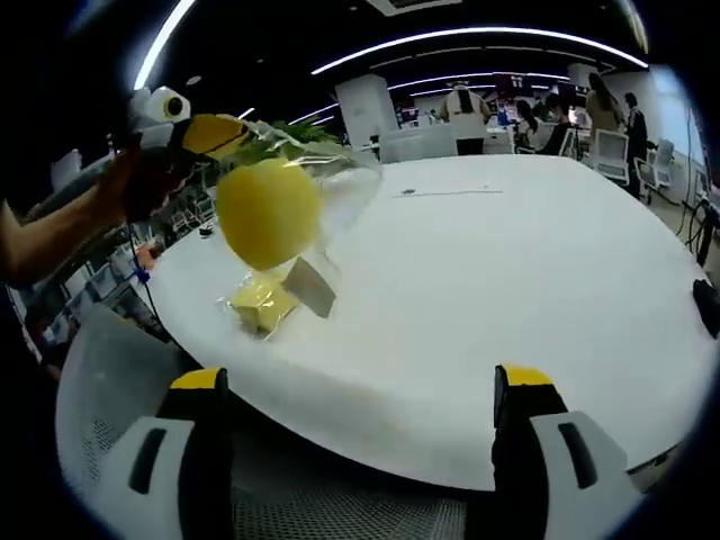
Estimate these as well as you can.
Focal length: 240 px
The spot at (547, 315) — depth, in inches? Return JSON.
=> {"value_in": 7.0}
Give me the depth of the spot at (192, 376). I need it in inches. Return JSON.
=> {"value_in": 3.0}
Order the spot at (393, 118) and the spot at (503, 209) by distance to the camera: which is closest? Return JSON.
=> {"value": "spot at (503, 209)"}
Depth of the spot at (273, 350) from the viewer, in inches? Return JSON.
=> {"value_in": 9.8}
